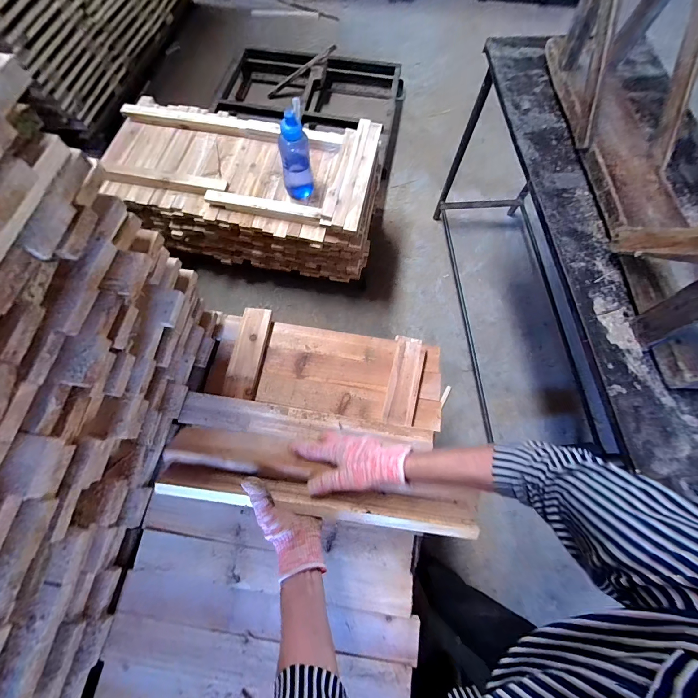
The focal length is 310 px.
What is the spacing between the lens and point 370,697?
0.485 m

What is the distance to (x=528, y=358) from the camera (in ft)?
4.689

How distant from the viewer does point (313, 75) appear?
72.40 inches

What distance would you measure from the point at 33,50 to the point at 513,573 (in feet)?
9.768

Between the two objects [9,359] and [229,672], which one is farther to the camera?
[229,672]

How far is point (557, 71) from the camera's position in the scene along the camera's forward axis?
847 millimetres

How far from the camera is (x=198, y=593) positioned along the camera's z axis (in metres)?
0.523

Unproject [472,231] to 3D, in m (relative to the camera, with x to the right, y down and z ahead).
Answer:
(0.637, -0.607, 1.612)

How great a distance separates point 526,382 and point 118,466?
1.432m

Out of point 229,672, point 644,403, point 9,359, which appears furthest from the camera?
point 644,403

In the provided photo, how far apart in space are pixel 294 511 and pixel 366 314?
43.45 inches

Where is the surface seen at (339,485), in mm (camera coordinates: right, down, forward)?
(-14, 199, 454)

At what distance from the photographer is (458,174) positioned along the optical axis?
1924mm

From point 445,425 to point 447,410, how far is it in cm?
6.3

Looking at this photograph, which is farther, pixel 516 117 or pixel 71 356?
pixel 516 117

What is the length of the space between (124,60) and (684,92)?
2.620 metres

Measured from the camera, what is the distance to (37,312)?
0.324 m

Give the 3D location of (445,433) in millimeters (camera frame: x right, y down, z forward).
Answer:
(395, 347, 1280)

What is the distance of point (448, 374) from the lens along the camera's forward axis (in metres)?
1.349

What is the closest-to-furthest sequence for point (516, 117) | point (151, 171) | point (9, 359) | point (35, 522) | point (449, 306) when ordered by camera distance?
point (9, 359)
point (35, 522)
point (516, 117)
point (151, 171)
point (449, 306)

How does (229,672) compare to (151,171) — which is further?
(151,171)

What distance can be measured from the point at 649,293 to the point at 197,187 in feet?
4.315

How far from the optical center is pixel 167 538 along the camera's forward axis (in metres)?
0.542
